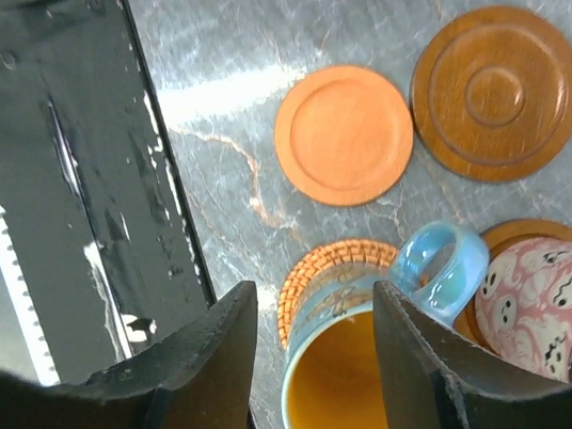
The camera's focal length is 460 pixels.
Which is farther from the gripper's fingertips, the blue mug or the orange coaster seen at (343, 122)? The orange coaster.
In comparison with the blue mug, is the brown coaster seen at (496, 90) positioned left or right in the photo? Right.
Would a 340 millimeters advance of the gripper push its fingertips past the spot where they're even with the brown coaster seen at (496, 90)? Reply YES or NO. YES.
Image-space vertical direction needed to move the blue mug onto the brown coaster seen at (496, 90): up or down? Up.
